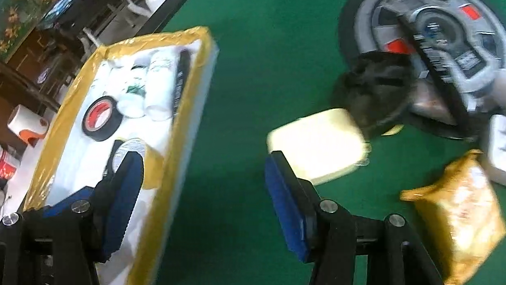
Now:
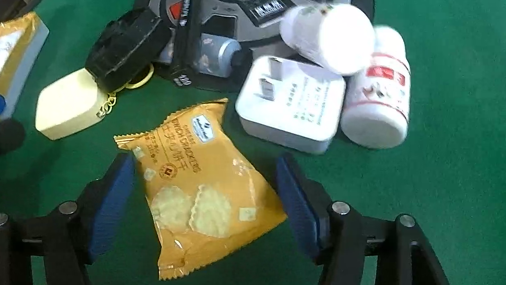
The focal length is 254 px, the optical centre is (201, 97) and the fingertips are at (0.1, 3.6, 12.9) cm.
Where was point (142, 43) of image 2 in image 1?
[409, 93]
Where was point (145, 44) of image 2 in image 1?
[410, 94]
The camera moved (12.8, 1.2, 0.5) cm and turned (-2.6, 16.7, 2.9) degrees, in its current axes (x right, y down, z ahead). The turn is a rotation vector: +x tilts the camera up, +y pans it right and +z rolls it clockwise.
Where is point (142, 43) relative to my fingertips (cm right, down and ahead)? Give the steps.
Match in image 1: (409, 93)
Lens distortion: too large to triangulate
Depth by eye ≈ 15.5 cm
Right of the camera = (x - centre x) * depth / focal length = (142 - 201) * 15.5 / 254 = -3.6 cm
Down from the camera = (y - centre y) * depth / focal length = (43 - 97) * 15.5 / 254 = -3.3 cm
From the fingertips = (right, down, depth) - fingertips = (-3.6, -3.3, 15.5) - (0.1, 3.6, 12.9) = (-3.7, -6.9, 2.6) cm
Is that point where the fingertips would close? no
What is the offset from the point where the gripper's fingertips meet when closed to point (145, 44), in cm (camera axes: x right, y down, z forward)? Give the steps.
Match in image 1: (410, 94)
Lens distortion: too large to triangulate
Depth by eye ≈ 15.7 cm
Right of the camera = (x - centre x) * depth / focal length = (145 - 201) * 15.7 / 254 = -3.5 cm
Down from the camera = (y - centre y) * depth / focal length = (44 - 97) * 15.7 / 254 = -3.3 cm
From the fingertips = (right, down, depth) - fingertips = (-3.5, -3.3, 15.7) - (0.1, 3.6, 12.9) = (-3.6, -6.9, 2.8) cm
Is that point where the fingertips would close? no
